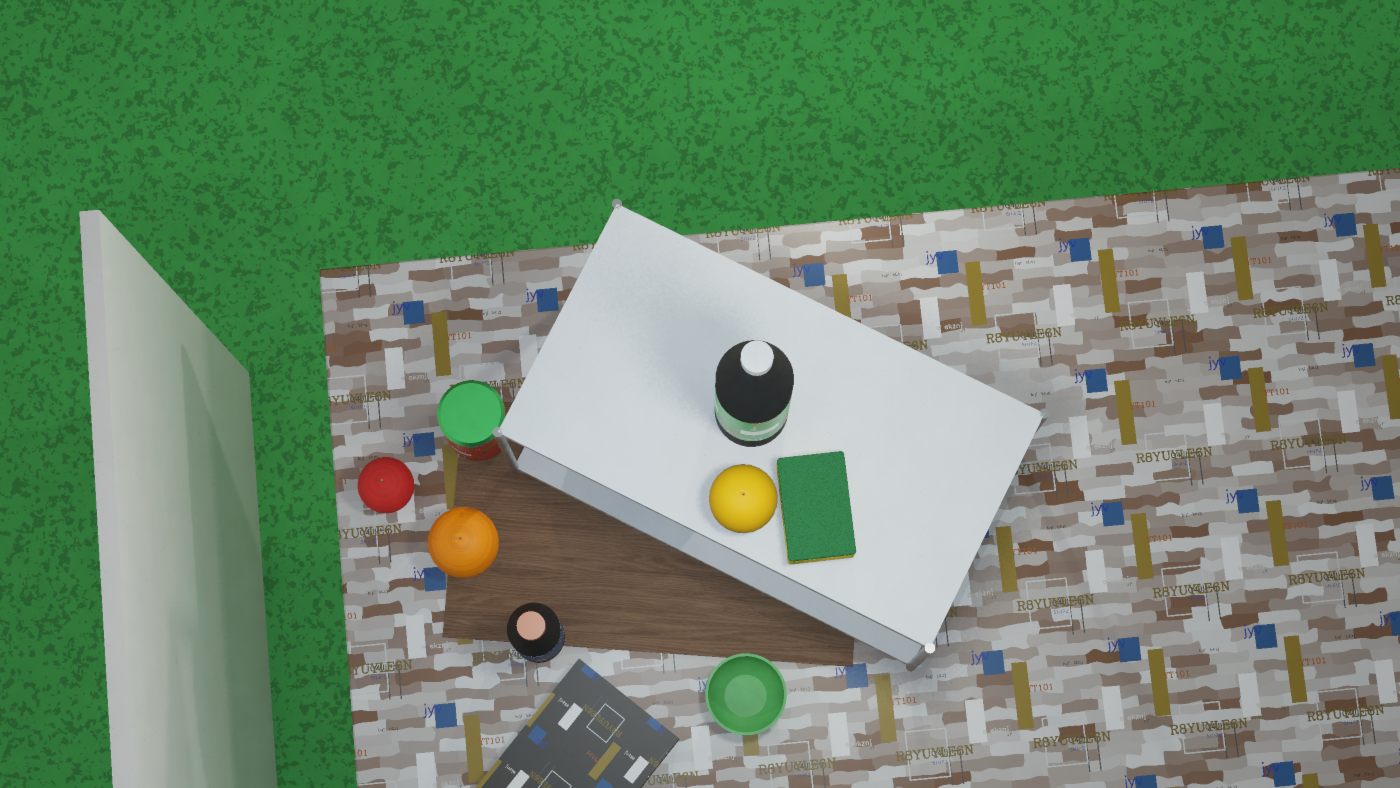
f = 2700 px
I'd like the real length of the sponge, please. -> 11 cm.
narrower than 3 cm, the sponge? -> No.
